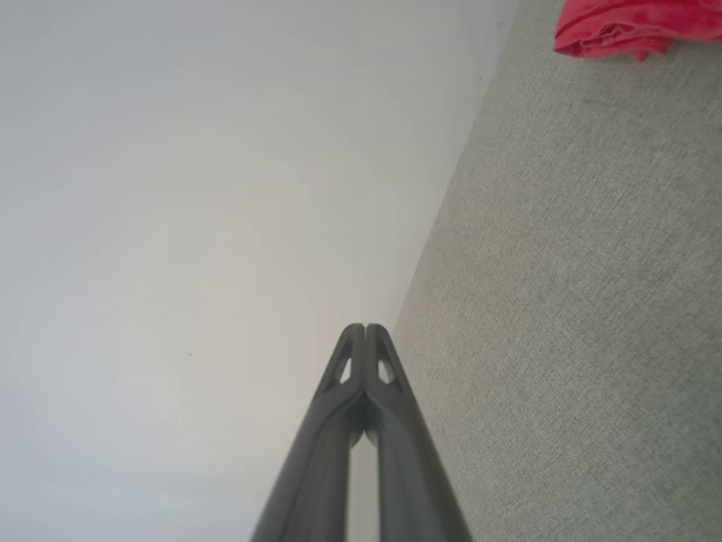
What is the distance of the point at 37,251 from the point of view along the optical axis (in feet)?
1.736

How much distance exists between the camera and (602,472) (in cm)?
15.2

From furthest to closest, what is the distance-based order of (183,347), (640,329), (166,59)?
(183,347), (166,59), (640,329)

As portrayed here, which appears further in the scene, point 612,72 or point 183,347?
point 183,347

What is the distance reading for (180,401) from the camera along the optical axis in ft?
2.338

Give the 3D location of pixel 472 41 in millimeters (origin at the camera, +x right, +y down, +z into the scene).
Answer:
(148, -303, 483)

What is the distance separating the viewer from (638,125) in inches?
6.38

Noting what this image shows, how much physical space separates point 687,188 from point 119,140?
577 millimetres

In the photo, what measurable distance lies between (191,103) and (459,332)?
0.439 m

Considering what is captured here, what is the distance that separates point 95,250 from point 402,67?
1.692 feet

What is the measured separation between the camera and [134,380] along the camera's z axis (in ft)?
2.202

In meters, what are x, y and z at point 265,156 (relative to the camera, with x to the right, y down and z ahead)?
(-0.134, -0.161, 0.522)

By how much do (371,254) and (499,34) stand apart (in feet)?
1.171

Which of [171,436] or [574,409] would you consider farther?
[171,436]

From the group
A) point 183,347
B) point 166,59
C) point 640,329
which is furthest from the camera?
point 183,347

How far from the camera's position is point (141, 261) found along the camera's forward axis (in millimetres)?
565

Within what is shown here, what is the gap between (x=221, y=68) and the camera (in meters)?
0.463

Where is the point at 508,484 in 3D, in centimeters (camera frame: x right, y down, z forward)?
(8.3, 11.9, 20.4)

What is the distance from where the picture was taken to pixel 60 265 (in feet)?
1.788

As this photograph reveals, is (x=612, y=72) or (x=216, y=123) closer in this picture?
(x=612, y=72)

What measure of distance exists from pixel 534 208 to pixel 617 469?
0.142 meters

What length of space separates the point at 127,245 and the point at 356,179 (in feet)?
1.172

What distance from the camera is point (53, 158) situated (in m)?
0.478
